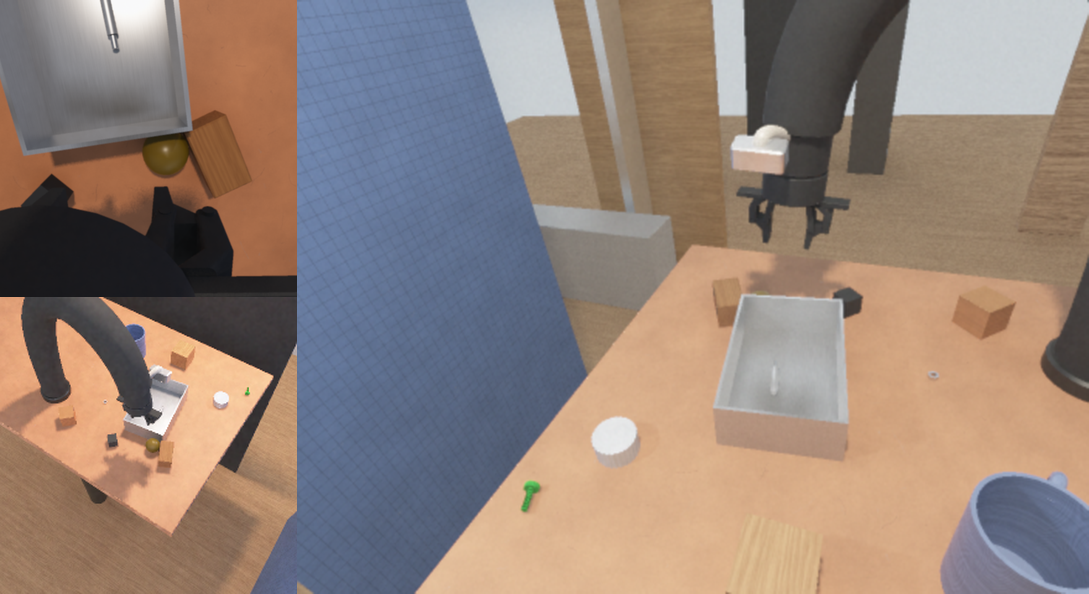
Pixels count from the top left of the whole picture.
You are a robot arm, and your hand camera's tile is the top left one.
Tell me how far into the scene the block at column 217, row 153 sits, measured from the camera.
A) 7.8 inches
B) 11.2 inches
A
Is pixel column 102, row 170 further away from the camera than the plug at column 109, row 22?
A) Yes
B) No
A
So how far away from us is the bin at column 85, row 72 in this picture?
A) 3.9 inches
B) 1.9 inches
C) 8.3 inches
D) 17.7 inches
C
What distance separates the ball at column 165, row 153 from the camera?
A) 7.6 inches
B) 4.6 inches
A
Can you tell if pixel column 218, row 183 is more than 20 inches away from the camera?
A) No
B) Yes
A
Tell me the distance between the camera and pixel column 19, row 20.
A) 5.0 inches
B) 7.7 inches
B
What is the true 3D distance from the plug at column 109, row 22 to pixel column 61, row 168?
A) 10.0 inches
B) 5.2 inches
B
